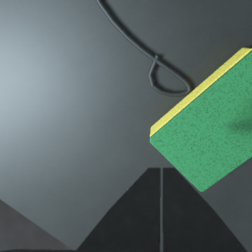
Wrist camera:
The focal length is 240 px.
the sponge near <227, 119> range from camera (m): 0.160
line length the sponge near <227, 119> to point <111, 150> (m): 0.101
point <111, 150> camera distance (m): 0.211
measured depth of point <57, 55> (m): 0.189
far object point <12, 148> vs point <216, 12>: point <12, 148>
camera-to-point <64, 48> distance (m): 0.186
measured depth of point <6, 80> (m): 0.202
